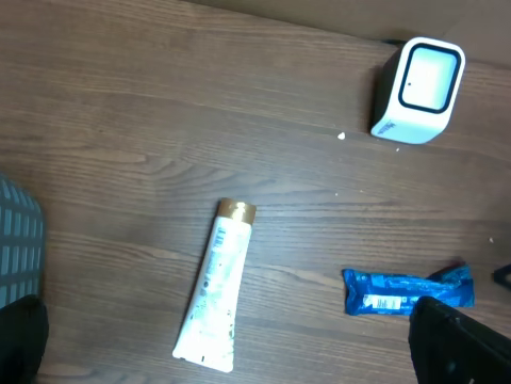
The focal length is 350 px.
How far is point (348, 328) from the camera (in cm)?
47.1
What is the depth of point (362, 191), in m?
0.505
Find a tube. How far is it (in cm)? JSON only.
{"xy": [203, 347], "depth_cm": 43.3}
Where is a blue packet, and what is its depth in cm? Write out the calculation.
Pixel: (383, 293)
Edges: (348, 292), (472, 288)
Span in pixels = √((472 − 348)² + (292 − 288)²) = 124 px
Physical span ≈ 17.5 cm
Depth = focal length × physical span ÷ span in pixels = 350 × 17.5 ÷ 124 = 49.4 cm
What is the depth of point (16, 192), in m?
0.351
